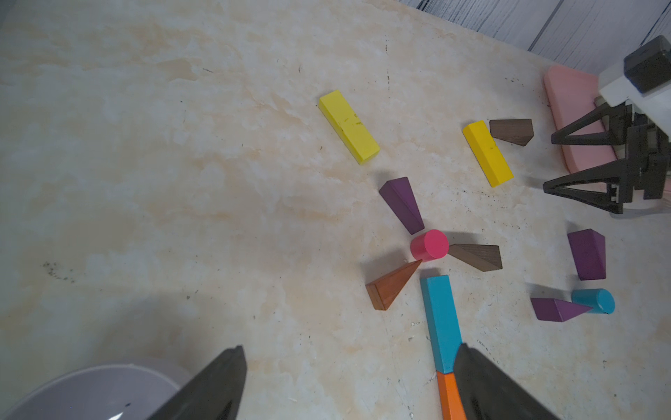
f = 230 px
How far in the gripper's pointing direction does the pink cylinder lie beyond the fingertips? I need it in inches. A rough figure will do.
=> 6
What's the spacing between the jaw tips and the yellow bar at pixel (339, 112)? I need it in inches. A rough figure will do.
=> 10
Estimate the left/right move needed to align the gripper with the pink cylinder. I need it in inches. A rough figure will do.
=> right by 4
